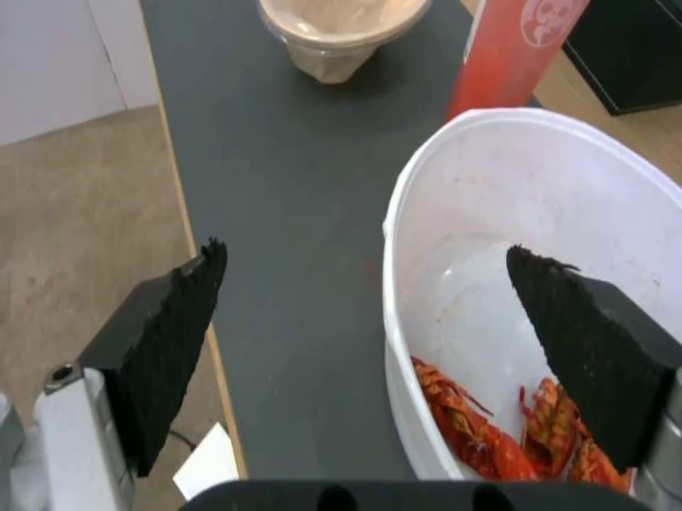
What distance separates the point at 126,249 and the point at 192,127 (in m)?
0.932

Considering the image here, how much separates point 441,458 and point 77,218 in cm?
131.1

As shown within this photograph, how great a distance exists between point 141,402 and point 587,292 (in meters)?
0.114

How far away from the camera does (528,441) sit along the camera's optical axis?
0.225 m

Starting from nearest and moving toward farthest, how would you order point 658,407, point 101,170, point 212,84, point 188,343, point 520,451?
point 658,407 → point 188,343 → point 520,451 → point 212,84 → point 101,170

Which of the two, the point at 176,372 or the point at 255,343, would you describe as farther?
the point at 255,343

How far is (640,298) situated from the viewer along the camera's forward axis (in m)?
0.243

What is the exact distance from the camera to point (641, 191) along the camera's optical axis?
232 mm

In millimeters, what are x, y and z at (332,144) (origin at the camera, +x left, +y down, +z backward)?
(10, -78, -328)

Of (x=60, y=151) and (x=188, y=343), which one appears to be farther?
(x=60, y=151)

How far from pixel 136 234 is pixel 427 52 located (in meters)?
1.032

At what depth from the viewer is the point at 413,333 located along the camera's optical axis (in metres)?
0.263

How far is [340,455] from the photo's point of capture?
222 millimetres

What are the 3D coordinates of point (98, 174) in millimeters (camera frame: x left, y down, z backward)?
(836, -205, -1168)

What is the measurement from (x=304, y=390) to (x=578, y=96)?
43.2 cm

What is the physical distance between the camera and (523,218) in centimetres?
28.7

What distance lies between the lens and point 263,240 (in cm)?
27.7

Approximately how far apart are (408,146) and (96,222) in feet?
3.743

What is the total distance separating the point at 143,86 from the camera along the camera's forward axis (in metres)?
1.279

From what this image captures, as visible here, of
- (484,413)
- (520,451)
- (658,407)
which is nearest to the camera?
(658,407)

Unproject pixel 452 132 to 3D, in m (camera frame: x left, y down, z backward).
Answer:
(-0.071, -0.059, -0.222)

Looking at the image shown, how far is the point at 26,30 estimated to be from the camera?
1.031 meters
